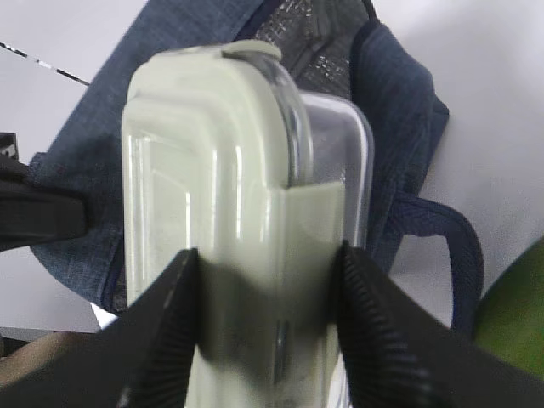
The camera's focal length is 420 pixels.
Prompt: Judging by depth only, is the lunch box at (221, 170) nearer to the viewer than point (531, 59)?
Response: yes

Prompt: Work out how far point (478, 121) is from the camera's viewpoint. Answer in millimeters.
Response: The depth is 304 mm.

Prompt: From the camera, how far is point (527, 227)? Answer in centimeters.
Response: Depth: 25.9 cm.

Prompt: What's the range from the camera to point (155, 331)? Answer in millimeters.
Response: Somewhere near 76 mm.

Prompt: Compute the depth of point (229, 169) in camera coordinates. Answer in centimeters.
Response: Estimated at 10.0 cm.

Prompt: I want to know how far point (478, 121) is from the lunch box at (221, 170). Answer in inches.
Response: Straight line: 10.3 in.

